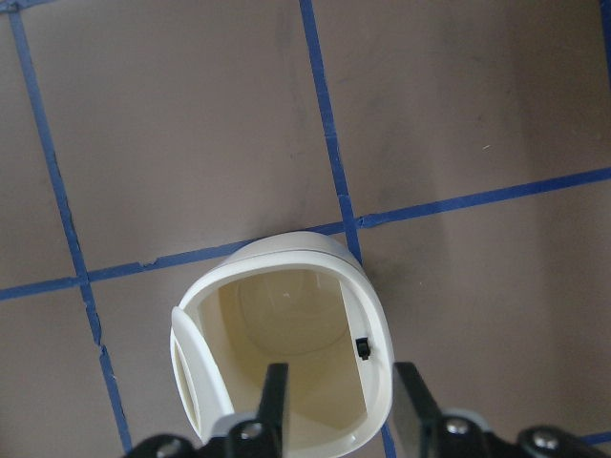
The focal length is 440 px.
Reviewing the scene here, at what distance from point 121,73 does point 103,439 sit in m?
0.334

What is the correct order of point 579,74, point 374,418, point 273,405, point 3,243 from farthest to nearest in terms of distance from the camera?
point 3,243 → point 579,74 → point 374,418 → point 273,405

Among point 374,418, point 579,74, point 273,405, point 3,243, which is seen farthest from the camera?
point 3,243

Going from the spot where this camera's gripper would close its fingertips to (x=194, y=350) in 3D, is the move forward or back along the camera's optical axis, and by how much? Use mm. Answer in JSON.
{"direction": "forward", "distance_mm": 98}

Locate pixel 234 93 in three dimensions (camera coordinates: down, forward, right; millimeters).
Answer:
(-111, 368, -64)

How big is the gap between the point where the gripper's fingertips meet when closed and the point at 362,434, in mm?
122

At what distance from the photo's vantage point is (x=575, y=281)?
38.2 centimetres

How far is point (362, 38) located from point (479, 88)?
0.343 ft

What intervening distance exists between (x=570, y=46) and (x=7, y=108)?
0.472 meters

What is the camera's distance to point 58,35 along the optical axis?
36.5 centimetres

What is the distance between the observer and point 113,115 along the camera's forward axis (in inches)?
14.69

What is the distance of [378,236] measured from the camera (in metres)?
0.381

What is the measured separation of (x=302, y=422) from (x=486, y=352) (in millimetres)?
188

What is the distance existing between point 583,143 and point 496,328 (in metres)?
0.173

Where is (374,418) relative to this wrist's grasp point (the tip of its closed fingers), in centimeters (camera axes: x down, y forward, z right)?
(5.4, 10.1, 2.7)

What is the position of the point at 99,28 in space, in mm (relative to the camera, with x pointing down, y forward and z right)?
(-164, 364, -175)

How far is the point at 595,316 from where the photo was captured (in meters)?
0.386

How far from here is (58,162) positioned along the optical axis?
38.0 centimetres

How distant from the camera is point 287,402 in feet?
0.461

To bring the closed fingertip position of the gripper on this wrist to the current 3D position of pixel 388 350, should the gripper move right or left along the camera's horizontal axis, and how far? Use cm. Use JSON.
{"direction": "right", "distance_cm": 3.4}

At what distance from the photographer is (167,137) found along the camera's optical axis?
37.4 centimetres

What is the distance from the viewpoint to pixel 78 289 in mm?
393

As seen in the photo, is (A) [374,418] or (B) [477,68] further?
(B) [477,68]

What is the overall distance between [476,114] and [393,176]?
3.34 inches

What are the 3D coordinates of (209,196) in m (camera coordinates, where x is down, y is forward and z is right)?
(-0.026, 0.381, -0.088)

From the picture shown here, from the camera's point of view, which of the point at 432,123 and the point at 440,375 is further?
the point at 440,375
